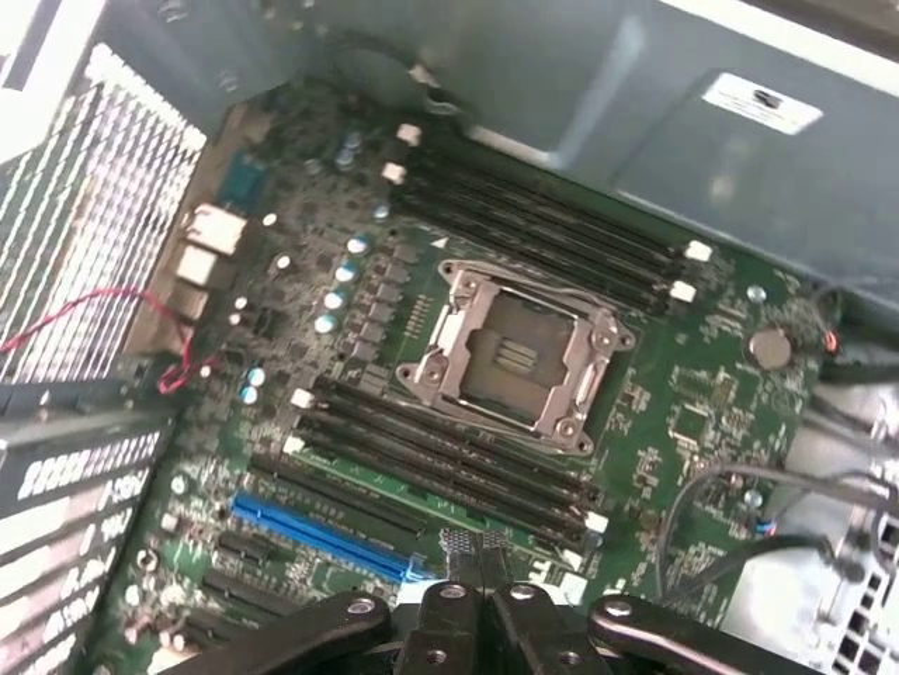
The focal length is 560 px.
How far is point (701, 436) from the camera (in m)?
0.28
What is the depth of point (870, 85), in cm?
14.2
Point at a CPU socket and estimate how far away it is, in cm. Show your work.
Position in the image: (513, 364)
Opposite edges: (436, 324), (598, 384)
Span in pixels = sqrt((598 - 436)**2 + (384 - 324)**2) = 173 px
True span ~ 8.4 cm
Distance = focal length * true span / span in pixels = 560 * 8.4 / 173 = 27.2 cm
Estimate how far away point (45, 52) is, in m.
0.14
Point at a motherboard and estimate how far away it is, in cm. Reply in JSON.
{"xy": [460, 341], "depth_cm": 26.8}
